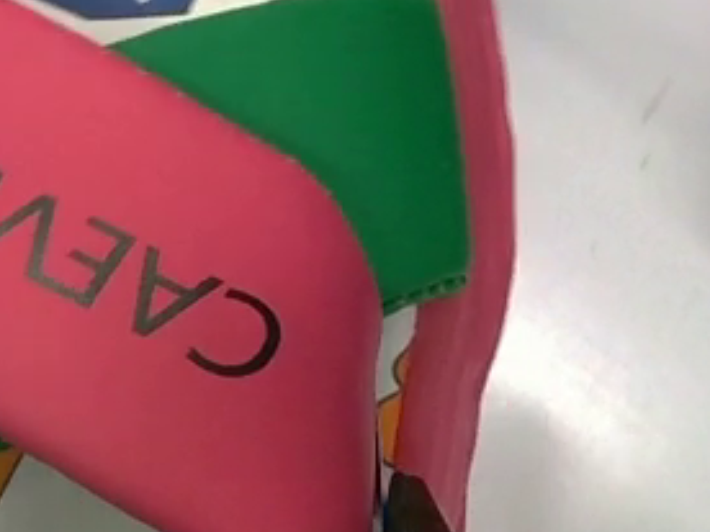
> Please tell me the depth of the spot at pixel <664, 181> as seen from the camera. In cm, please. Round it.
43 centimetres
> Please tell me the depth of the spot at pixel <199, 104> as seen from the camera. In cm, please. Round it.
12 centimetres
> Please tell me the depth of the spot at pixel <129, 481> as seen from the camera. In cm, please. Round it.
10 centimetres
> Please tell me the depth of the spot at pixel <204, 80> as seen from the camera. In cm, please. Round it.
13 centimetres
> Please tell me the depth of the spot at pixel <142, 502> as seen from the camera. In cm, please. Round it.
10 centimetres
